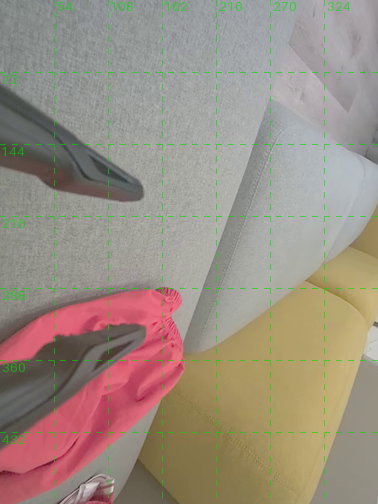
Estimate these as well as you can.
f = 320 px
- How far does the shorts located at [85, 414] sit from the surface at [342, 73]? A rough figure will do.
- 198 centimetres
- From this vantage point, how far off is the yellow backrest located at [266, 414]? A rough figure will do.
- 71 centimetres
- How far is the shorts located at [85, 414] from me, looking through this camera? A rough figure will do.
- 25 centimetres
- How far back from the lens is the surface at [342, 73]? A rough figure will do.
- 168 centimetres
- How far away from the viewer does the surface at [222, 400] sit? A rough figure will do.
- 70 centimetres
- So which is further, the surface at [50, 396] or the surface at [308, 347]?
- the surface at [308, 347]
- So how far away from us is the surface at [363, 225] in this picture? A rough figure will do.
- 231 centimetres
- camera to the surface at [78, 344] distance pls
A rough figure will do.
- 9 centimetres
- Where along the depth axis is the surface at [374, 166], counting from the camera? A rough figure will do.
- 196 centimetres
